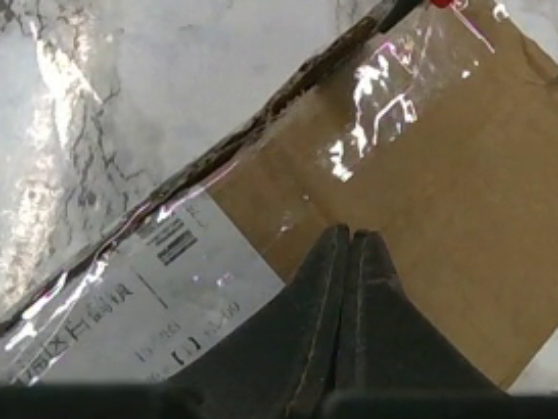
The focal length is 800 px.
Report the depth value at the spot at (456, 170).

16 cm.

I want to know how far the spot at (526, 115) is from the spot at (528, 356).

5 cm.

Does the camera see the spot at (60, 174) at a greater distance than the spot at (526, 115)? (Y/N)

Y.

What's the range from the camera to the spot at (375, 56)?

16 cm.

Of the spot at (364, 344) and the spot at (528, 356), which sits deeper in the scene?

The spot at (528, 356).

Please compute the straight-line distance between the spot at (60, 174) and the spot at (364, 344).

15 cm.

